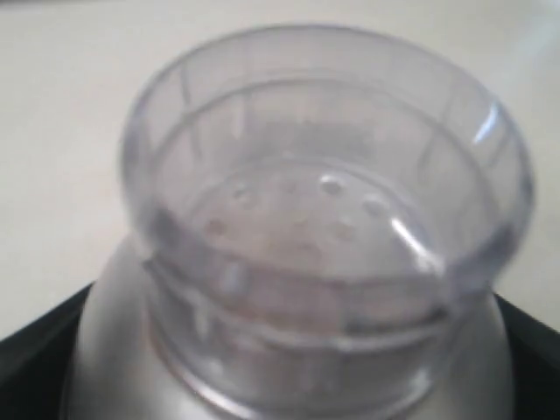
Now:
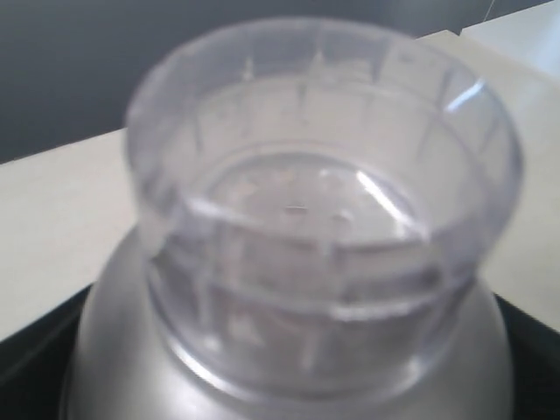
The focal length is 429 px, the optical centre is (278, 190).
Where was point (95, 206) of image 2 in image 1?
[67, 119]
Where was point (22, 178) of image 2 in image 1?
out of view
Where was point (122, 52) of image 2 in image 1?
out of view
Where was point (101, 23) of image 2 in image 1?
out of view
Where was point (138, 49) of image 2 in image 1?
out of view
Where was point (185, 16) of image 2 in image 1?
out of view
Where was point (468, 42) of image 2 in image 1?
out of view
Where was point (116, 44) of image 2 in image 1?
out of view
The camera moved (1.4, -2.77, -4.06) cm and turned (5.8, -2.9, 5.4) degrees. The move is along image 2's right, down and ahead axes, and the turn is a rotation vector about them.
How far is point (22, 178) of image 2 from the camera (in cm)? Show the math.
Match in image 1: out of view, so can't triangulate
Depth by eye ≈ 53.5 cm
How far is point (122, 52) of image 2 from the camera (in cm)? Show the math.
Match in image 1: out of view, so can't triangulate
Depth by eye ≈ 82.3 cm
